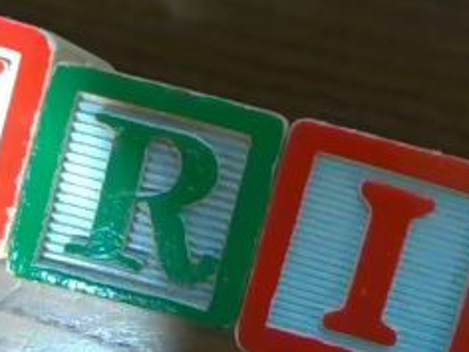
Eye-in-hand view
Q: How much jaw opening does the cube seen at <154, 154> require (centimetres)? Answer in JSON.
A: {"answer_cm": 2.9}
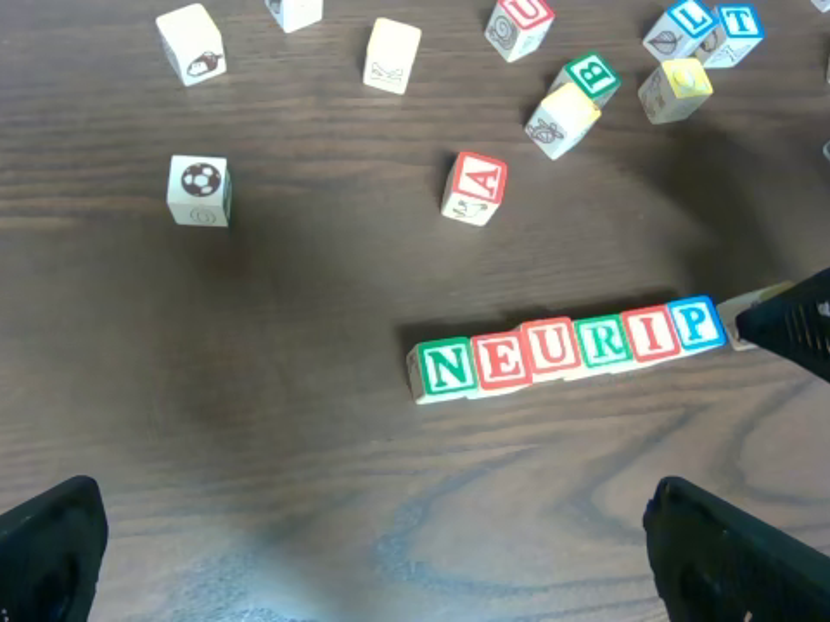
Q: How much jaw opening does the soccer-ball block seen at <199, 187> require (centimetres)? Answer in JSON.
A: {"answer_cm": 3.4}
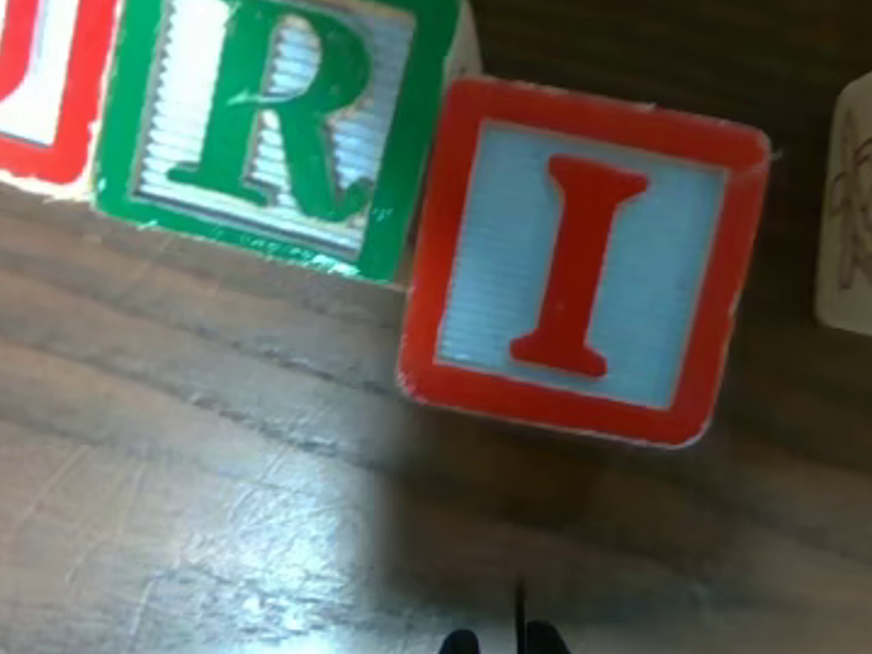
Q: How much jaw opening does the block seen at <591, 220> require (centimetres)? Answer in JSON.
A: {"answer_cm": 3.0}
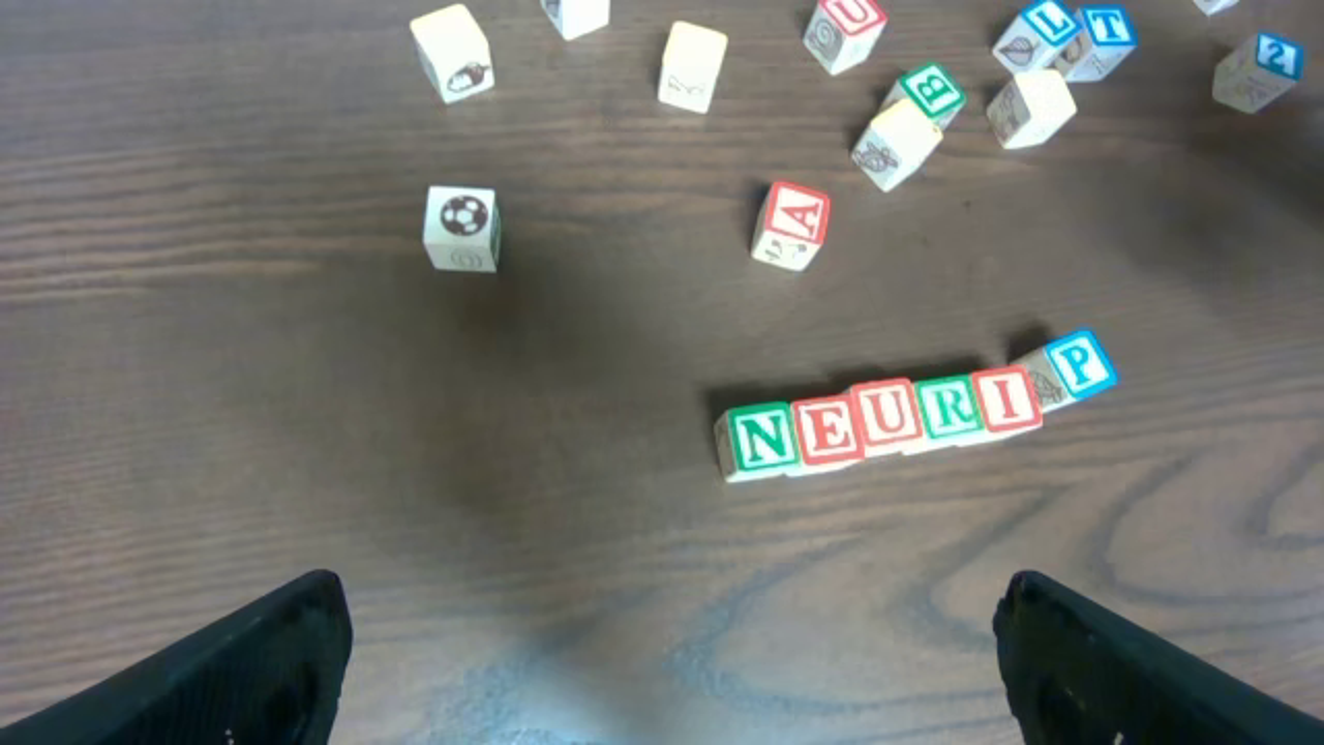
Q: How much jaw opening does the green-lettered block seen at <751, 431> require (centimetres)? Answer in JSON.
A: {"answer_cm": 3.3}
